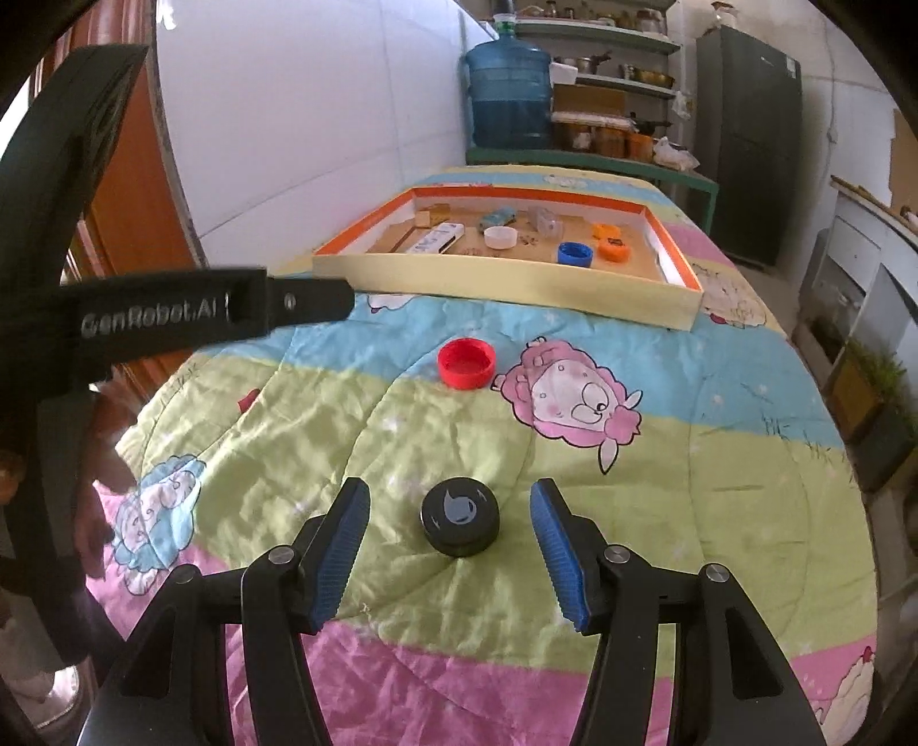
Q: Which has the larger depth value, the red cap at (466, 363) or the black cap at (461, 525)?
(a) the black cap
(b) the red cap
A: b
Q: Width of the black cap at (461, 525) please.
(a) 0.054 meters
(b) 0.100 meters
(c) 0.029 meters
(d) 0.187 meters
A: c
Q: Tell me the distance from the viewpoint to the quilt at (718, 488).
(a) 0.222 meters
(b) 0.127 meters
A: b
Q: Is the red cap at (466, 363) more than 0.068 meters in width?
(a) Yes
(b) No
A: b
